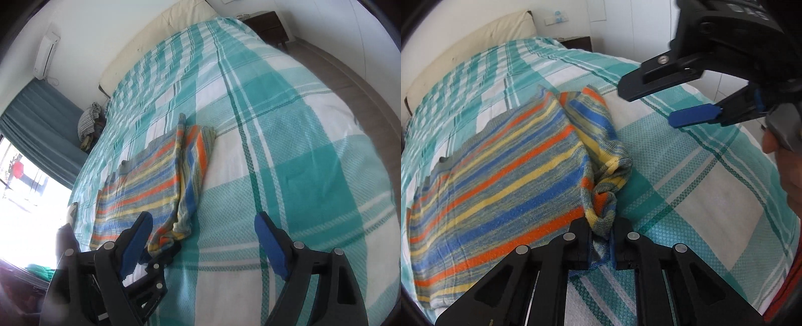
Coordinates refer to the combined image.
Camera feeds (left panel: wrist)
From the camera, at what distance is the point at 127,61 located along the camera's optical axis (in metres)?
1.191

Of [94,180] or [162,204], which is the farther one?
[94,180]

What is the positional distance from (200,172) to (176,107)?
22.9 centimetres

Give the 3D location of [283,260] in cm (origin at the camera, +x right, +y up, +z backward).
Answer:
(4.1, -4.5, -6.1)

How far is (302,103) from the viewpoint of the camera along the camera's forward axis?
5.69 inches

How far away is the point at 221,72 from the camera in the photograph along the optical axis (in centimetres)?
29.5

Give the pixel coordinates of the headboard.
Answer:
[160, 33]

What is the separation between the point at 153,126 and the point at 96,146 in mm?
1371

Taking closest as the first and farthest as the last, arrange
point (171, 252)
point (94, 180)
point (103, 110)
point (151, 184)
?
point (171, 252), point (151, 184), point (94, 180), point (103, 110)

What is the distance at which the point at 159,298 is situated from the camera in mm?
119

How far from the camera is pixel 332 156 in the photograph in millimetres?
106

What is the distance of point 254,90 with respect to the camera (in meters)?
0.203

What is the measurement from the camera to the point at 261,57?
0.792ft

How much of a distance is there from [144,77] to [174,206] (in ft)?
4.273

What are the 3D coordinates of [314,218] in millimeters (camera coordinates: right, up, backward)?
(93, -39, -99)

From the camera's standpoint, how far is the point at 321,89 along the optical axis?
13.7cm

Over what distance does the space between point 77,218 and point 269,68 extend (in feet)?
3.450

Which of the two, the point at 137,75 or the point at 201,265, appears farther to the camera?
the point at 137,75
